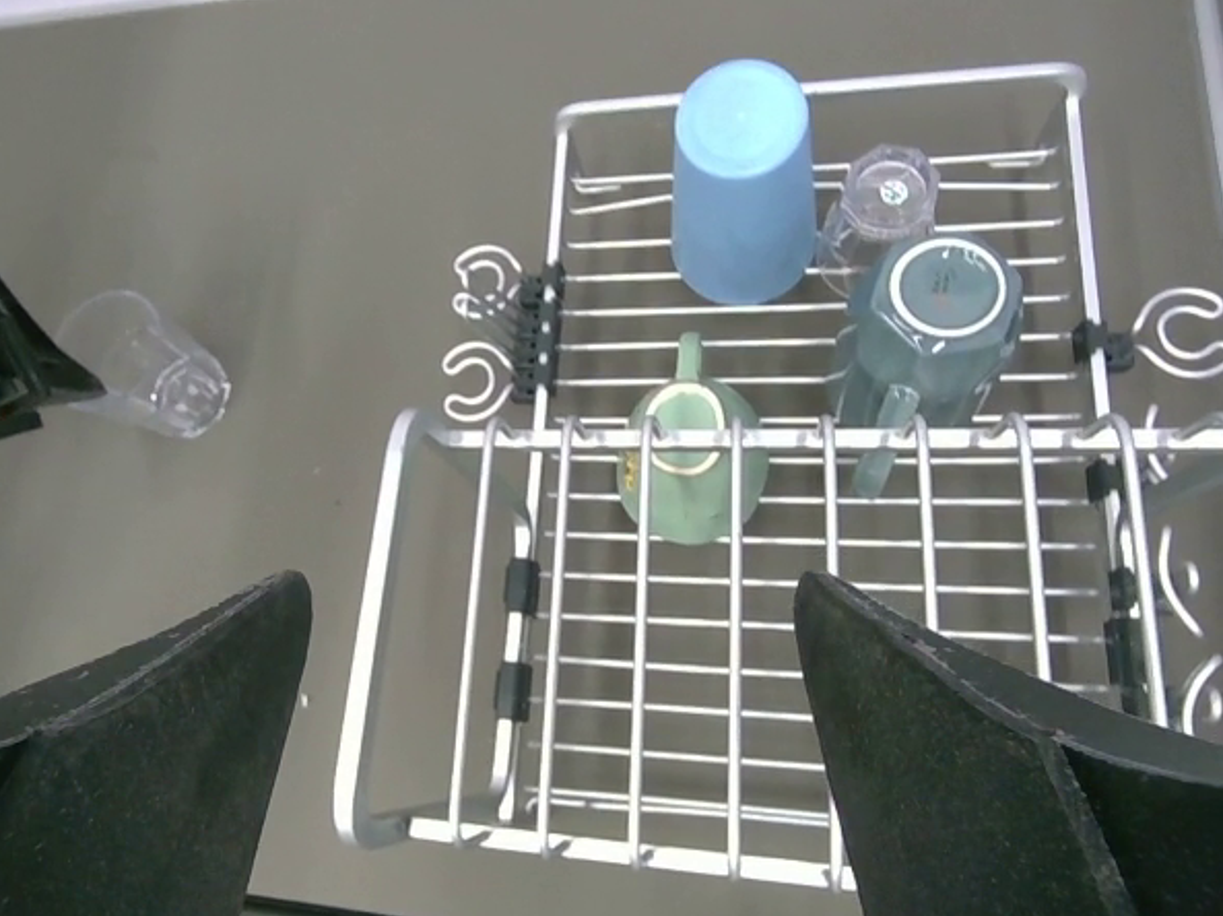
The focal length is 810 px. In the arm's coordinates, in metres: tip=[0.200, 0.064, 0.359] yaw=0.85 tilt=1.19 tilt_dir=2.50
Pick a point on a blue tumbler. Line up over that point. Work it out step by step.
Blue tumbler: at (743, 161)
Going straight down, the gripper lands at: (678, 691)
Gap right in the picture ≈ 0.051 m
Gap up in the picture ≈ 0.222 m
Picture right, in the arm's axes = (cos(yaw), sin(yaw)) = (cos(0.85), sin(0.85)) = (0.660, 0.751)
Picture up, in the arm's axes = (-sin(yaw), cos(yaw)) = (-0.751, 0.660)
Move = gap right · picture right + gap up · picture up = 0.051 · (0.660, 0.751) + 0.222 · (-0.751, 0.660) = (-0.133, 0.185) m
Target = tip + move = (0.200, 0.064) + (-0.133, 0.185) = (0.067, 0.249) m
Length of the move = √((-0.133)² + 0.185²) = 0.228 m
Lined up before the move (within 0.02 m)? 0.228 ≥ 0.02, so no
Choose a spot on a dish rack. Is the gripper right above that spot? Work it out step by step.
Dish rack: at (968, 537)
Going straight down, the gripper lands at: (678, 691)
Gap right in the picture ≈ 0.170 m
Gap up in the picture ≈ 0.083 m
Picture right, in the arm's axes = (cos(yaw), sin(yaw)) = (cos(0.85), sin(0.85)) = (0.660, 0.751)
Picture up, in the arm's axes = (-sin(yaw), cos(yaw)) = (-0.751, 0.660)
Move = gap right · picture right + gap up · picture up = 0.170 · (0.660, 0.751) + 0.083 · (-0.751, 0.660) = (0.050, 0.182) m
Target = tip + move = (0.200, 0.064) + (0.050, 0.182) = (0.250, 0.246) m
Length of the move = √(0.050² + 0.182²) = 0.189 m
Lined up (within 0.02 m)? 0.189 ≥ 0.02, so no
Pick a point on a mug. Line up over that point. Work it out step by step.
Mug: at (927, 345)
Going straight down, the gripper lands at: (678, 691)
Gap right in the picture ≈ 0.123 m
Gap up in the picture ≈ 0.134 m
Picture right, in the arm's axes = (cos(yaw), sin(yaw)) = (cos(0.85), sin(0.85)) = (0.660, 0.751)
Picture up, in the arm's axes = (-sin(yaw), cos(yaw)) = (-0.751, 0.660)
Move = gap right · picture right + gap up · picture up = 0.123 · (0.660, 0.751) + 0.134 · (-0.751, 0.660) = (-0.019, 0.181) m
Target = tip + move = (0.200, 0.064) + (-0.019, 0.181) = (0.181, 0.245) m
Length of the move = √((-0.019)² + 0.181²) = 0.182 m
Lined up before the move (within 0.02 m)? 0.182 ≥ 0.02, so no
